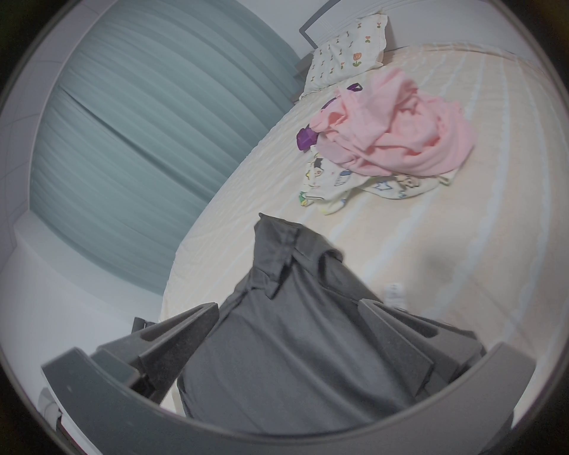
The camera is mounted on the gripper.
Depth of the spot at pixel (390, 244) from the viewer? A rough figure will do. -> Depth: 16 cm.
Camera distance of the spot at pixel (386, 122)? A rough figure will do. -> I'd say 13 cm.
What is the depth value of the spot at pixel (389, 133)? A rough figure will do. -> Approximately 13 cm.
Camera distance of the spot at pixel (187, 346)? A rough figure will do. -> Its depth is about 5 cm.
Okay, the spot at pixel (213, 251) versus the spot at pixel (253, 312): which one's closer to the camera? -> Should be the spot at pixel (253, 312).
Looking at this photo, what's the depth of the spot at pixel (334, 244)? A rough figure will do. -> That's 21 cm.
